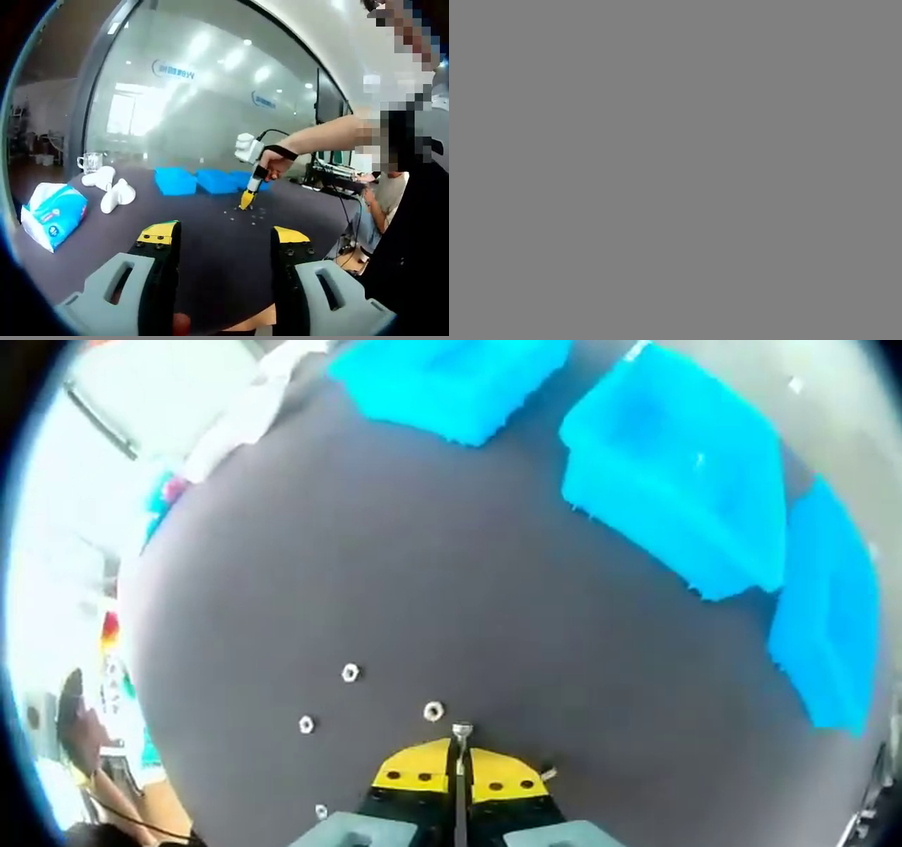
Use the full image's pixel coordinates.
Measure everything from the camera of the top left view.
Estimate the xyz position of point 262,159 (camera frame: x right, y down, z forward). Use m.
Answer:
(0.084, -0.006, 0.364)

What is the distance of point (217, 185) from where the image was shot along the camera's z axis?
0.500 meters

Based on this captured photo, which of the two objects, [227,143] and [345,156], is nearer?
[227,143]

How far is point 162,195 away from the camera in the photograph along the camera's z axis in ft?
1.350

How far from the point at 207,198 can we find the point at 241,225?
0.174 metres

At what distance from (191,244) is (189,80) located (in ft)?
2.453

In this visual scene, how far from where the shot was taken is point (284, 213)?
40.0cm

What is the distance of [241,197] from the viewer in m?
0.504

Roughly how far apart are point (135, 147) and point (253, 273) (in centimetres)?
69.3

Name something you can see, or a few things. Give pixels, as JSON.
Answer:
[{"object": "tissue pack", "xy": [53, 213]}, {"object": "scattered hardware", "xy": [239, 206]}]

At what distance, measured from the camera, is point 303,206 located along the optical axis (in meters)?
0.466

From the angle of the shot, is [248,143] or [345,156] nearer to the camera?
[248,143]

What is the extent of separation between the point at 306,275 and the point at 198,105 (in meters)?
0.800

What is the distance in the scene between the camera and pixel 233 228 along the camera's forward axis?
298 mm

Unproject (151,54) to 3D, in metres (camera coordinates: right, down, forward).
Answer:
(-0.394, -0.550, 0.537)

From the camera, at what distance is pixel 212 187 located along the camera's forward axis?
496 millimetres

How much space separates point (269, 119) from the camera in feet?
3.371

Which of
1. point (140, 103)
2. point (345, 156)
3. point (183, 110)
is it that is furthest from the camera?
point (345, 156)
